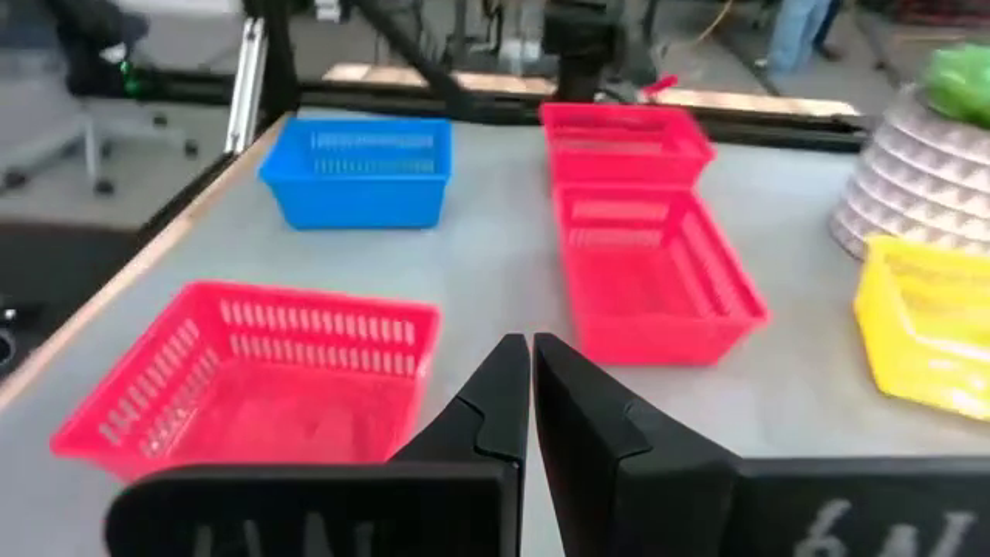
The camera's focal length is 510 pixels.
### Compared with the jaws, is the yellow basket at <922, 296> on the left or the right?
right

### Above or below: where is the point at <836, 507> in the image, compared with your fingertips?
below

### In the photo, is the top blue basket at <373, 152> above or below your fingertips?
above

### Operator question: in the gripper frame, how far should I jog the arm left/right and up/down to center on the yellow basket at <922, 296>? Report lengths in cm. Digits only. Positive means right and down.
+30.5, +8.8

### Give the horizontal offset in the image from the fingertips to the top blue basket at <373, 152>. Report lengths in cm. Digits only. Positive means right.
-12.5

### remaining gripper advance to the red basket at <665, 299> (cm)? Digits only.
24.7

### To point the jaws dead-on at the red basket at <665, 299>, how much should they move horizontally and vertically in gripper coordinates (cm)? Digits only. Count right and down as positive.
+11.8, +9.3

